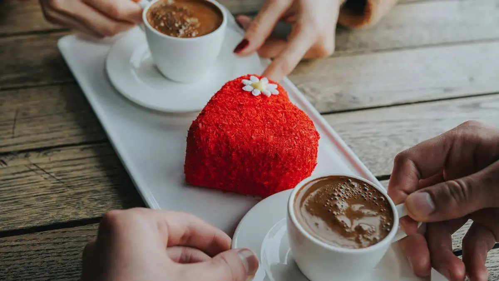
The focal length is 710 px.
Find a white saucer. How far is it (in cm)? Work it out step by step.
Position in the image: (278, 251)
Edge pixels: (236, 229), (443, 278)
Size in the image = sqrt((443 - 236)^2 + (278 - 229)^2) = 213 px
Real size: about 12.5 cm
Depth = focal length * real size / size in the image = 710 * 12.5 / 213 = 41.7 cm
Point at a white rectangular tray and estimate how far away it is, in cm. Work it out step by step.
Position in the image: (168, 141)
Edge pixels: (58, 46), (375, 181)
Size in the image = sqrt((375 - 58)^2 + (181 - 46)^2) = 345 px
Real size: about 23.7 cm
Depth = focal length * real size / size in the image = 710 * 23.7 / 345 = 48.8 cm
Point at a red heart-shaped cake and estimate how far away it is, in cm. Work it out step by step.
Position in the image: (251, 140)
Edge pixels: (186, 151), (316, 131)
Size in the image = sqrt((316 - 186)^2 + (151 - 131)^2) = 132 px
Real size: about 8.4 cm
Depth = focal length * real size / size in the image = 710 * 8.4 / 132 = 45.2 cm
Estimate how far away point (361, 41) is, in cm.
62.6
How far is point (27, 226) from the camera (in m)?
0.449
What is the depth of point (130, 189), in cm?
47.5
